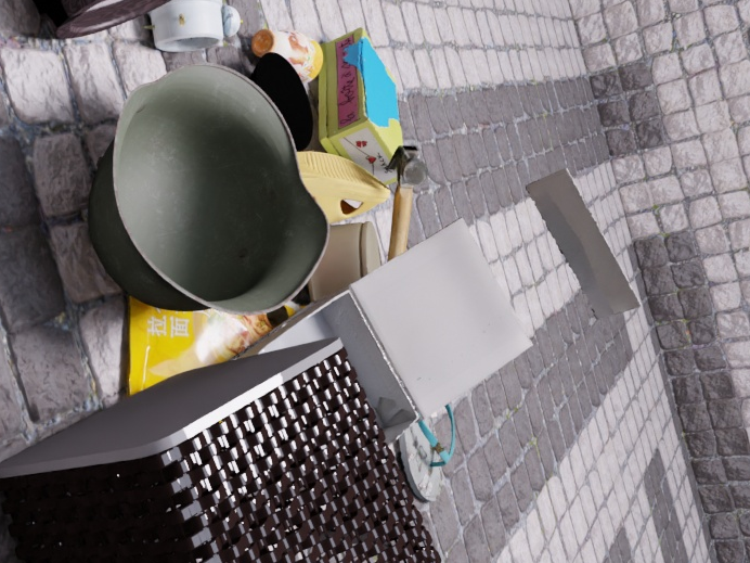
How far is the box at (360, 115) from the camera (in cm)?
137.5
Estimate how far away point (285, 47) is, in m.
1.239
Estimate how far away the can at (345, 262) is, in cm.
122.9
